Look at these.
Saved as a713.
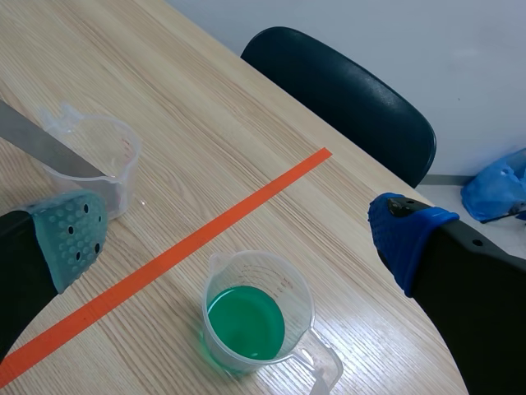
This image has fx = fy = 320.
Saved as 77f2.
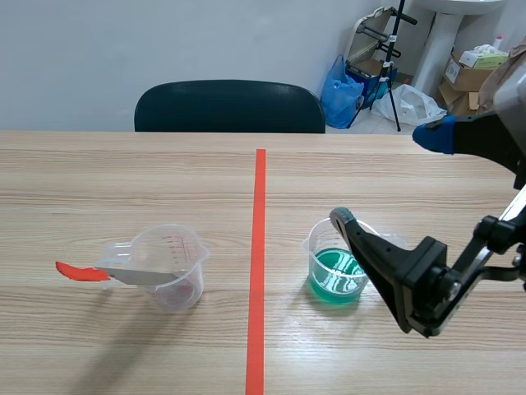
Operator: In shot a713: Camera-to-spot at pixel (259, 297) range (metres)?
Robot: 0.324 m.
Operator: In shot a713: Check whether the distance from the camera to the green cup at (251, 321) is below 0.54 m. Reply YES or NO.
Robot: YES
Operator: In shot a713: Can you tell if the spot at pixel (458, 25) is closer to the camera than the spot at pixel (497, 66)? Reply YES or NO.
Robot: YES
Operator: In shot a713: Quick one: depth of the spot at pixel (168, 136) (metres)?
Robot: It's roughly 0.468 m from the lens.
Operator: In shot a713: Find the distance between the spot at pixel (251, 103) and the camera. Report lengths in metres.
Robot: Roughly 0.575 m from the viewpoint.
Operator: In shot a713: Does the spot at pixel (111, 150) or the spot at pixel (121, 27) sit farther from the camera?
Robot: The spot at pixel (121, 27) is the more distant one.
